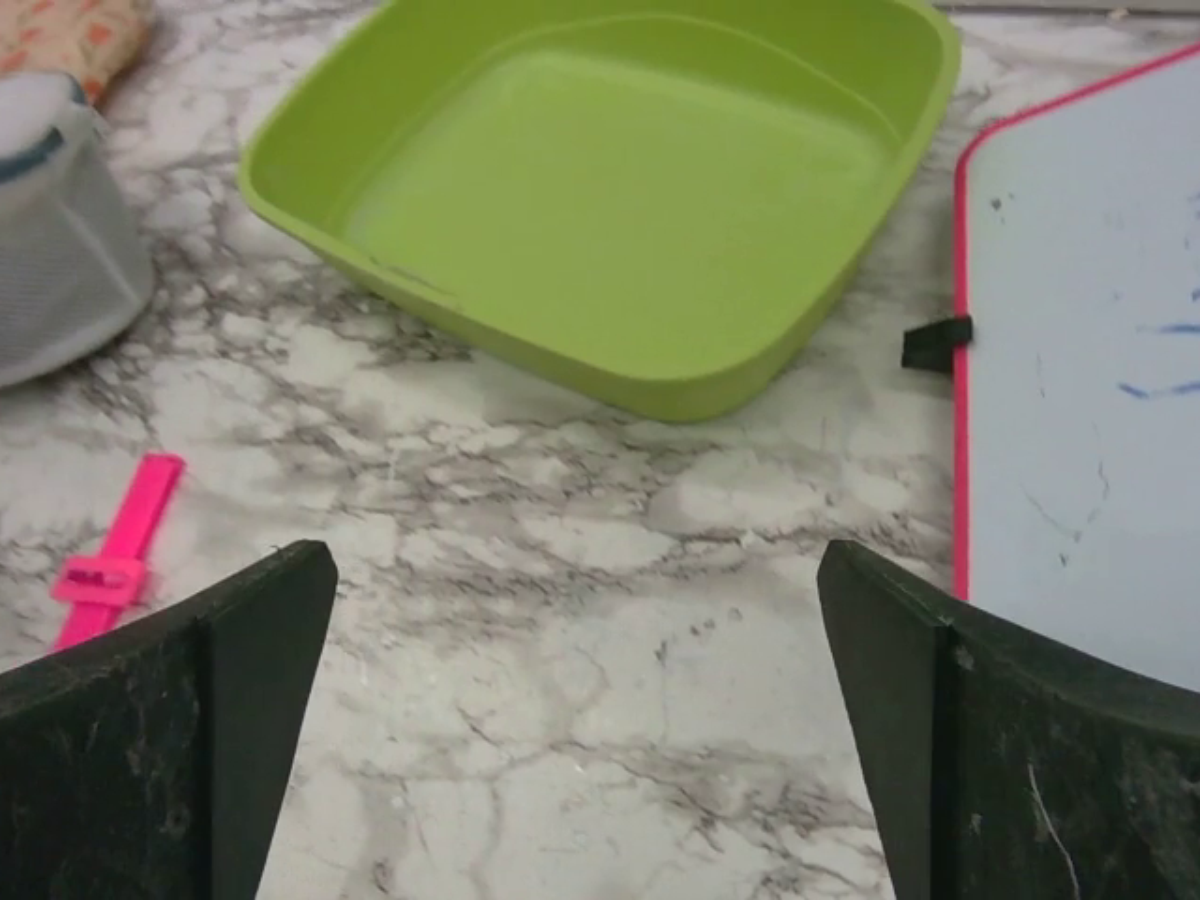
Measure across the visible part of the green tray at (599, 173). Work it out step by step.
Actual span ≈ 32.5 cm
Opposite edges: (255, 210), (887, 210)
Span in the image = 887 - 255 = 632 px
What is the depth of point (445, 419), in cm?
44.6
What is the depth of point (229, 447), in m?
0.467
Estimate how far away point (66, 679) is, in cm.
8.3
